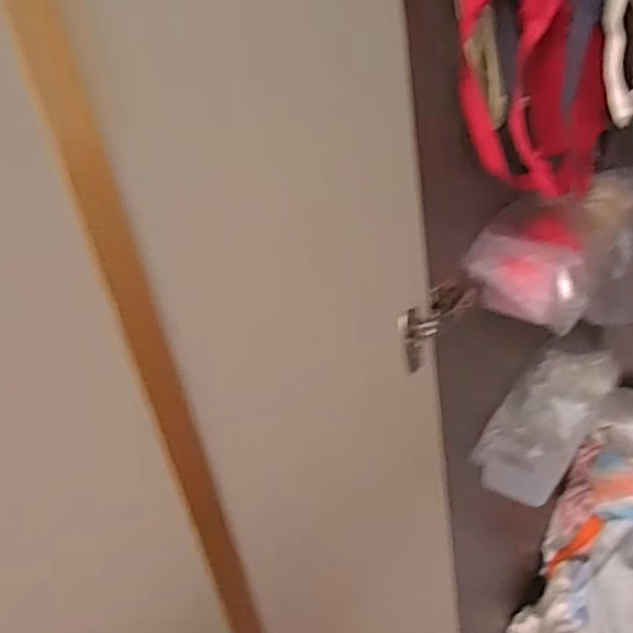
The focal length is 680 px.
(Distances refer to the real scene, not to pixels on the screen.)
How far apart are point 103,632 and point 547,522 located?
84.8cm

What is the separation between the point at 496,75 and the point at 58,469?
45.6 centimetres

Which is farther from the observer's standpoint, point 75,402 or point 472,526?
point 472,526

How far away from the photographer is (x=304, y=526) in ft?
2.022

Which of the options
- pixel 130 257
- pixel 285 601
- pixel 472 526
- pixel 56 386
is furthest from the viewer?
pixel 472 526

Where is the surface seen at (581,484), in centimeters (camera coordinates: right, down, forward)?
(44.9, 28.5, 107.3)

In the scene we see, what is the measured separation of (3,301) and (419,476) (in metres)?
0.400

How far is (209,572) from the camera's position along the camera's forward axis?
1.561 feet

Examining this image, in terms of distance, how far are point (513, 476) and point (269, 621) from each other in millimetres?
327

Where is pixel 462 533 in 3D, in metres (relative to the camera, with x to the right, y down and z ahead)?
(0.192, 0.285, 0.857)

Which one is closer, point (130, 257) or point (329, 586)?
point (130, 257)

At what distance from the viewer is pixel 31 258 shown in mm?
444

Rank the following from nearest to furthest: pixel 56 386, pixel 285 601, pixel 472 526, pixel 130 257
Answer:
pixel 130 257 → pixel 56 386 → pixel 285 601 → pixel 472 526

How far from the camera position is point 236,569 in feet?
1.598

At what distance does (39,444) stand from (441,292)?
36.1 cm

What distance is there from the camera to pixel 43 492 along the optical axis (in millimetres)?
417

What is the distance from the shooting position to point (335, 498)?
0.628 meters

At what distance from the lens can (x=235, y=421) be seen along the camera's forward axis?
0.566 m

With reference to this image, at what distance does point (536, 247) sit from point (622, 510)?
0.549 m

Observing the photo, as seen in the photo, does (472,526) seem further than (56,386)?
Yes

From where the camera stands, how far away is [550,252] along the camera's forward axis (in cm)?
62.4

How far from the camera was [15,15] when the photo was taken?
0.325m

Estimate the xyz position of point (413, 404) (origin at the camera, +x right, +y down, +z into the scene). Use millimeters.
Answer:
(95, 85, 634)
